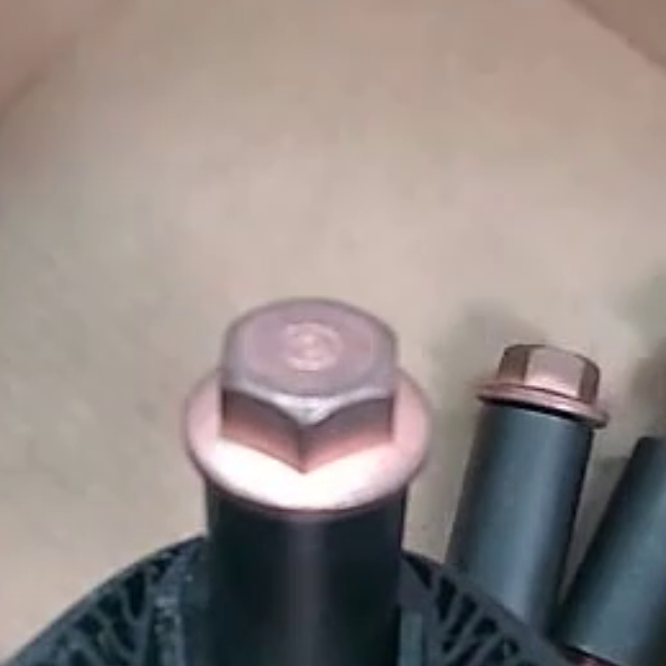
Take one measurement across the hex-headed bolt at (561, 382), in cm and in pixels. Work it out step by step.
Actual size ≈ 1.6 cm
Edge pixels: (497, 368), (597, 391)
Size in pixels = √((597 - 497)² + (391 - 368)²) = 103 px
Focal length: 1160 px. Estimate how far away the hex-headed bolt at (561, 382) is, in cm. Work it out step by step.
Distance = focal length × actual size / size in pixels = 1160 × 1.6 / 103 = 18.0 cm
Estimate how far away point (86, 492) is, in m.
0.200
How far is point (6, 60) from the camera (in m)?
0.205
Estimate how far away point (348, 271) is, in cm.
20.5
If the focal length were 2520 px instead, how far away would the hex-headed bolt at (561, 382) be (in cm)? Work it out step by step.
Distance = focal length × actual size / size in pixels = 2520 × 1.6 / 103 = 39.1 cm
